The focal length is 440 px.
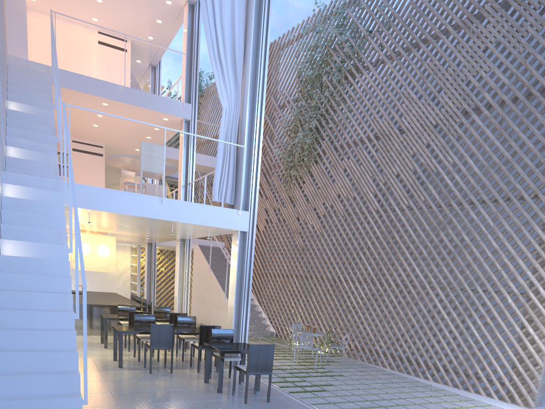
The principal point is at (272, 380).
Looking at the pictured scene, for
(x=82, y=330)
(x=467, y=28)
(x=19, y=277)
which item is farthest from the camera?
(x=82, y=330)

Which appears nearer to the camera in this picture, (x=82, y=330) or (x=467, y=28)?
(x=467, y=28)

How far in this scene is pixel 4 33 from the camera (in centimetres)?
381

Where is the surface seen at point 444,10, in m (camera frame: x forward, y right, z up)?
(4.08, 1.61, 3.45)

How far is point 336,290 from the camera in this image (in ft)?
17.7

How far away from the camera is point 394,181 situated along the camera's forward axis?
181 inches

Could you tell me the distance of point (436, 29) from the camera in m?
4.08

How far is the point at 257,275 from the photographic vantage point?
6.88m

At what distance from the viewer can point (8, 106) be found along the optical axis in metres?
3.77

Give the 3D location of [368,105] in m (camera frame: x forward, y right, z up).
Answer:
(4.81, 1.06, 3.03)

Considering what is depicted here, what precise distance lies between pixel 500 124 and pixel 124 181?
3.40 metres

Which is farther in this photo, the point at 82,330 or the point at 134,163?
the point at 82,330

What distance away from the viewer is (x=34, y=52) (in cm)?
535

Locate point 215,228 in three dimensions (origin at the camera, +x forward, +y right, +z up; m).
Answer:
(3.77, -0.49, 1.31)

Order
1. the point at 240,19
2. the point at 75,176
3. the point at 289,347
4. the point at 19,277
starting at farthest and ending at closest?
1. the point at 75,176
2. the point at 289,347
3. the point at 240,19
4. the point at 19,277

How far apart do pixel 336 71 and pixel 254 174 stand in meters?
2.58

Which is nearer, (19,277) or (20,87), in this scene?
(19,277)

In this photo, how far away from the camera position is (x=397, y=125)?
6174 millimetres

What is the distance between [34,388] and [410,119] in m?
4.31

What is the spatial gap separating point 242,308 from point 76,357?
1921mm

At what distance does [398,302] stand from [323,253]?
1.36 m

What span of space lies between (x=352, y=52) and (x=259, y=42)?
81.4 inches

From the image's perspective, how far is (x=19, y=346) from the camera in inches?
88.4
